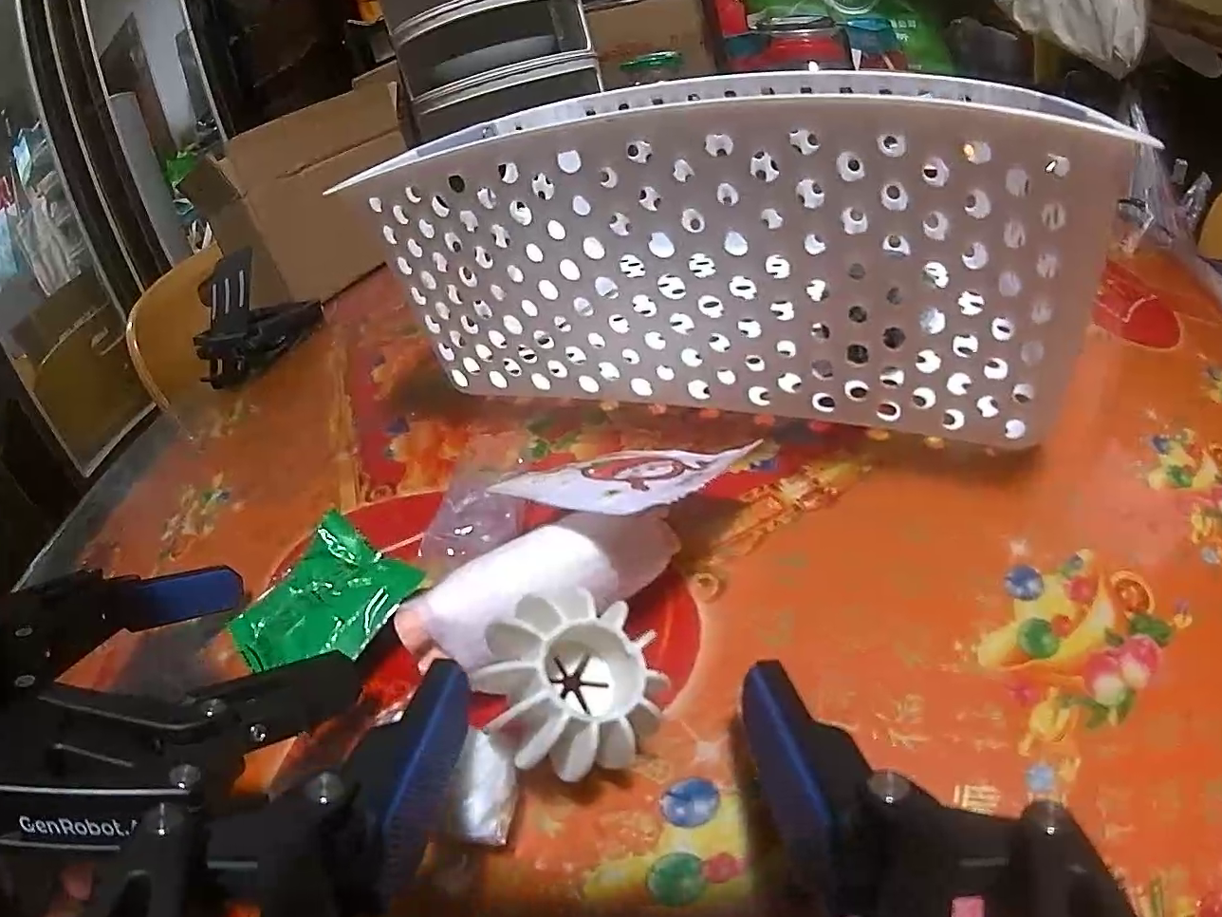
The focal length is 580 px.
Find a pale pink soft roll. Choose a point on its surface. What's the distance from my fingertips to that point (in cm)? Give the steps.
Where the fingertips would meet: at (608, 678), depth ~ 12.9 cm
Pale pink soft roll: at (609, 554), depth ~ 15.3 cm
Ahead = object depth - fingertip depth = 15.3 - 12.9 = 2.4 cm
Right of the fingertips ~ 0.0 cm
Down from the fingertips ~ -2.7 cm
Total distance = sqrt(ahead**2 + right**2 + down**2) = sqrt(2.4**2 + 0.0**2 + (-2.7)**2) = 3.6 cm
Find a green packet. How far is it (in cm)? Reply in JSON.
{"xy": [340, 593], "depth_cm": 18.3}
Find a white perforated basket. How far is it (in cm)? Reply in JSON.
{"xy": [883, 250], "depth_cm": 13.6}
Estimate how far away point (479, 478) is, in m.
0.234
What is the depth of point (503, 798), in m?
0.126
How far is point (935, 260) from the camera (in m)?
0.131
